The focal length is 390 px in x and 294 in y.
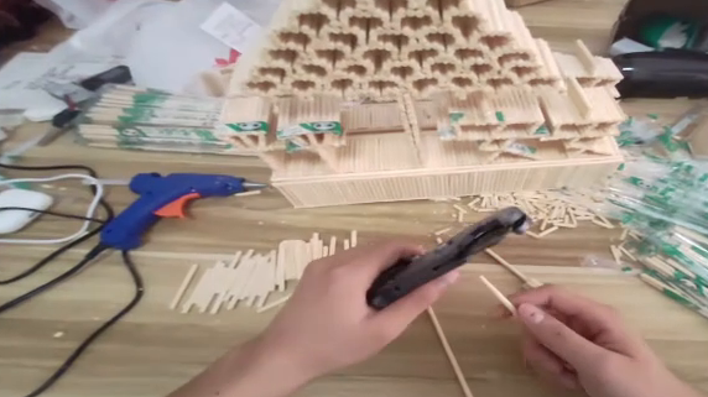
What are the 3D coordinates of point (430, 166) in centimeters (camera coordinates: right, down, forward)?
(7.7, -4.3, 39.0)

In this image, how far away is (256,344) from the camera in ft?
0.929

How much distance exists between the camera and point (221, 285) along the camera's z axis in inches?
16.58

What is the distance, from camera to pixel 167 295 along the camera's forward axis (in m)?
0.429

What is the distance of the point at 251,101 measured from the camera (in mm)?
374

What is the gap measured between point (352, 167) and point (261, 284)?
0.172 m

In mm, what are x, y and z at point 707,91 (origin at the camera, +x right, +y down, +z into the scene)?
(565, -236, 519)

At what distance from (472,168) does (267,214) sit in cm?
24.0

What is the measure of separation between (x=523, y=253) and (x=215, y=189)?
0.351 metres

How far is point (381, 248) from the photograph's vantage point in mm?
289

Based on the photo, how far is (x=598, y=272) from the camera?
334 mm

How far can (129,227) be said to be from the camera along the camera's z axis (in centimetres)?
47.9

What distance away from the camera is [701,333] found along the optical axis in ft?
0.894

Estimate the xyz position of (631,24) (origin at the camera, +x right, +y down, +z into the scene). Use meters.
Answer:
(0.508, -0.435, 0.641)

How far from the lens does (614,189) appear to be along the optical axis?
15.40 inches

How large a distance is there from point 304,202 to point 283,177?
4.9 cm
